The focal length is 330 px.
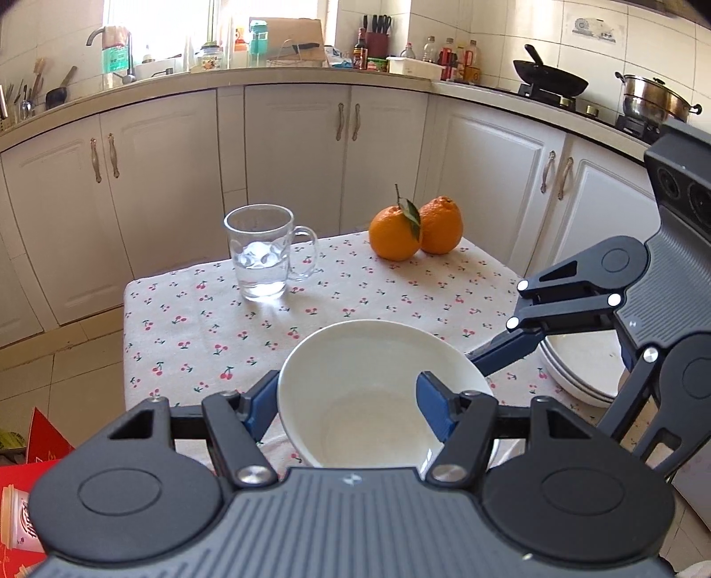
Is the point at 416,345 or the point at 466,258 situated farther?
the point at 466,258

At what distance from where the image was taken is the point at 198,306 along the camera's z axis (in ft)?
1.230

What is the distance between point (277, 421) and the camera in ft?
0.875

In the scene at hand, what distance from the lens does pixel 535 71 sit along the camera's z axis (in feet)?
2.772

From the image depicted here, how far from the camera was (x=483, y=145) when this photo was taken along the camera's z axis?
1.047m

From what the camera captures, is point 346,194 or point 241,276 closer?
point 241,276

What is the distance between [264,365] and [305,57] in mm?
1444

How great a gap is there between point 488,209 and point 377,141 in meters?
0.501

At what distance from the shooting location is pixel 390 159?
1280 millimetres

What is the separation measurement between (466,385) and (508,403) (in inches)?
6.64

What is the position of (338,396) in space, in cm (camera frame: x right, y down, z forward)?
(-0.7, 5.1, 17.0)

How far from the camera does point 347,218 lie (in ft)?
4.426

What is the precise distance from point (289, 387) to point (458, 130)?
4.169ft

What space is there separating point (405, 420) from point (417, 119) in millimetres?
1350

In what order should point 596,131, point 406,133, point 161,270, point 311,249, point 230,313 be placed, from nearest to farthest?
point 230,313 → point 311,249 → point 596,131 → point 161,270 → point 406,133

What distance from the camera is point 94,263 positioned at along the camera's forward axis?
34.21 inches

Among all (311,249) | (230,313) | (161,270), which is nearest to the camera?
(230,313)

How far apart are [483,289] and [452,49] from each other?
150.5 cm

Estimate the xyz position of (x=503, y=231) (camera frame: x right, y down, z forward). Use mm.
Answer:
(547, -244, 1095)

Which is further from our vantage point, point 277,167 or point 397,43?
point 397,43

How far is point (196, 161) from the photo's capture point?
0.899 metres

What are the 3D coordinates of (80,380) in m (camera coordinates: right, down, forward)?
(-0.952, 0.285, 0.845)

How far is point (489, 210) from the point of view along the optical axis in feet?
3.684
